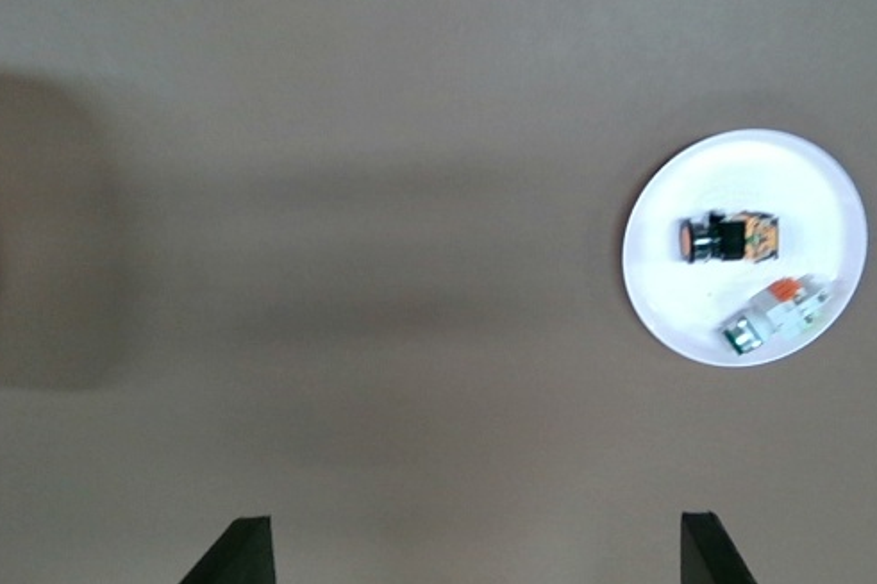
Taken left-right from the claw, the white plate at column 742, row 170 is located 0.18 meters to the right.
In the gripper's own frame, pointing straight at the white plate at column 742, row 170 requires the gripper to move up.
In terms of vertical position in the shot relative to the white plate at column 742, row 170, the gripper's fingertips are further down.
